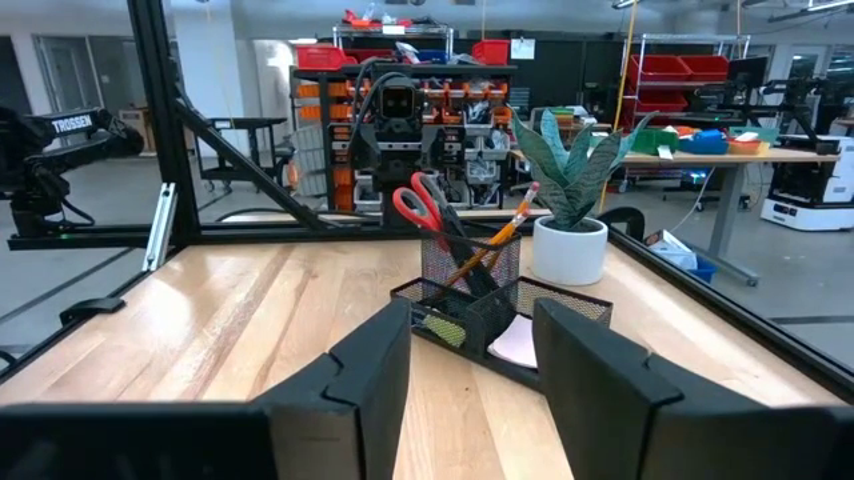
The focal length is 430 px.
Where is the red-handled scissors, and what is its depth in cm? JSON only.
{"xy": [422, 195], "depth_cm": 49.6}
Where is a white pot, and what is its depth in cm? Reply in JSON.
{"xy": [567, 251], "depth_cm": 56.3}
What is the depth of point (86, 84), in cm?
465.4
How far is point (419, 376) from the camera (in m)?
0.393
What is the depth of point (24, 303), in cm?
236.4
